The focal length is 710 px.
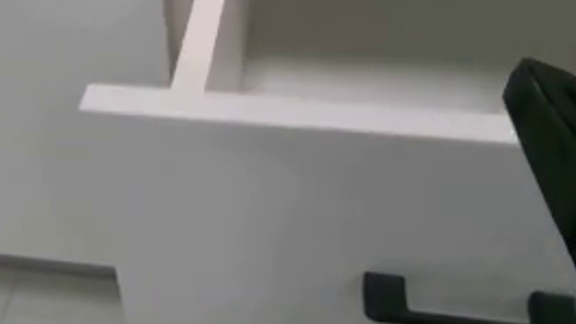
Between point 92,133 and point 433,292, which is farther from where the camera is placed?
point 433,292

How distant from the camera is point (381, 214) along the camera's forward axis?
32.4 cm

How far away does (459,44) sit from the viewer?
1.978 feet

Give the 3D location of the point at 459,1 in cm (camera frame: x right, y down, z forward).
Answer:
(14.8, -14.2, 63.9)

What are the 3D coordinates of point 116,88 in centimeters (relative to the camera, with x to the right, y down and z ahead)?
(-7.5, -3.2, 30.2)

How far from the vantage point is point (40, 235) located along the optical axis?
666 millimetres

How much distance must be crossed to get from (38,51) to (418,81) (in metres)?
0.295

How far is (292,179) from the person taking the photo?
12.25 inches

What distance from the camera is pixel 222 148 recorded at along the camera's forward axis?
0.301 metres

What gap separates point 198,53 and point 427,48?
0.888 feet

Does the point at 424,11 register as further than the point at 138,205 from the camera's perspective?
Yes

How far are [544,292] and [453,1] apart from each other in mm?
347

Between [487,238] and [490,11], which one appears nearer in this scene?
[487,238]

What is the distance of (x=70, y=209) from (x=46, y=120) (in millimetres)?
109

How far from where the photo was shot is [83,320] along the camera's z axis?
0.774 meters

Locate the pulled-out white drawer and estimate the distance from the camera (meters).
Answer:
(327, 231), 0.335 meters

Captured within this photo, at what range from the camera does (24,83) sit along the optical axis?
0.533m

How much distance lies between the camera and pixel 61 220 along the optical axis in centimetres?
64.9
